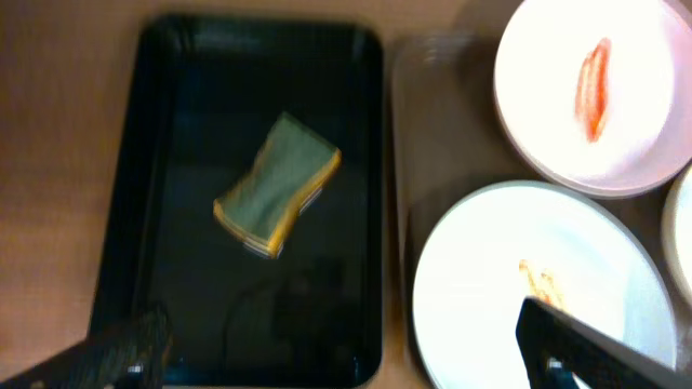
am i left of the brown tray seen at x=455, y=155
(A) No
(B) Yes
B

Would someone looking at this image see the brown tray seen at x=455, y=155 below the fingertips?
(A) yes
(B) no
B

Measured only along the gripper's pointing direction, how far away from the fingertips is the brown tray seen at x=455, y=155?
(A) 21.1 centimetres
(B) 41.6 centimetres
A

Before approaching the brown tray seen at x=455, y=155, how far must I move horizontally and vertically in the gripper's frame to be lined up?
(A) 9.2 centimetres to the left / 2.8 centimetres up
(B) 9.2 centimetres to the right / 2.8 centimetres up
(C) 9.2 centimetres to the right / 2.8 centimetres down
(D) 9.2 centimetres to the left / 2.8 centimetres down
C

